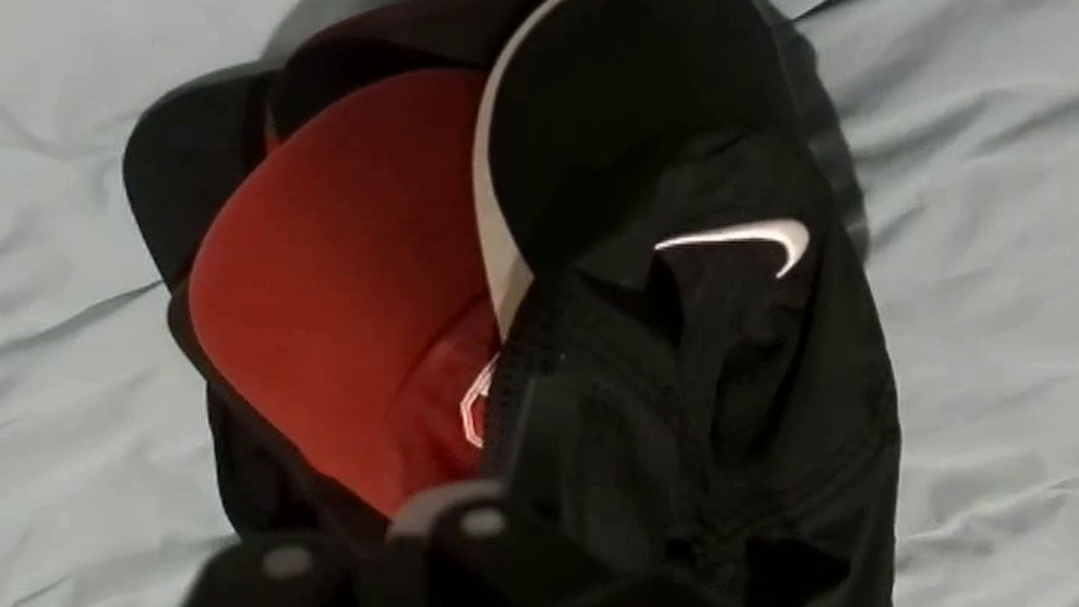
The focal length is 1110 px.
- the maroon baseball cap located at (342, 245) physical width (cm): 9.4
- the maroon baseball cap located at (342, 245) / the black Nike baseball cap located at (697, 351) distance (cm): 11.0
